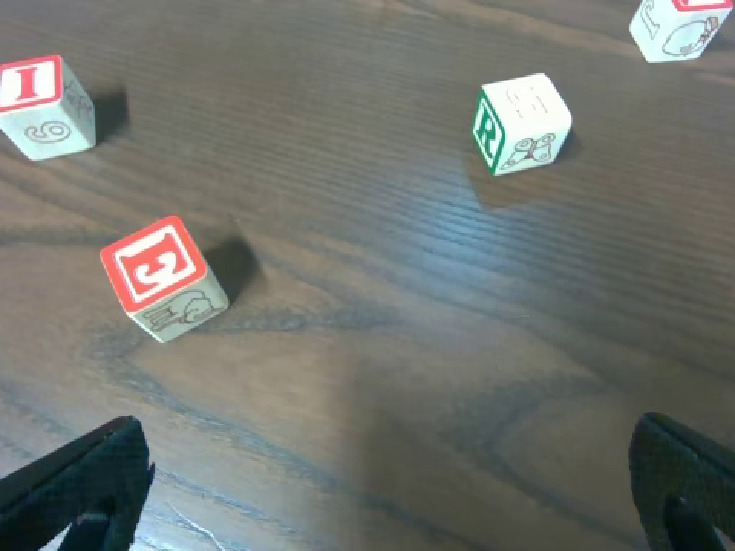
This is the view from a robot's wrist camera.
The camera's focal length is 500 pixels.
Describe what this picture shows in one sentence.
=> Four white toy blocks with letters and drawings on them are spread out on a dark wood-grain surface, with two dark gripper fingers at the bottom corners.
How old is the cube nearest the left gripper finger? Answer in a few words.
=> Can't tell from the photo.
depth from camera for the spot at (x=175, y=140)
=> It's 9.4 inches away.
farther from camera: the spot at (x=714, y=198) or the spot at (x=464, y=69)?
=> My answer is the spot at (x=464, y=69).
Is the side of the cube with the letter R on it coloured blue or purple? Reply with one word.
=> Green
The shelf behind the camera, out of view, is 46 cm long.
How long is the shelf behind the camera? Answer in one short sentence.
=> The shelf is 46 cm long.
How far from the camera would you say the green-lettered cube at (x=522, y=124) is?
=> Roughly 8.0 inches from the viewpoint.
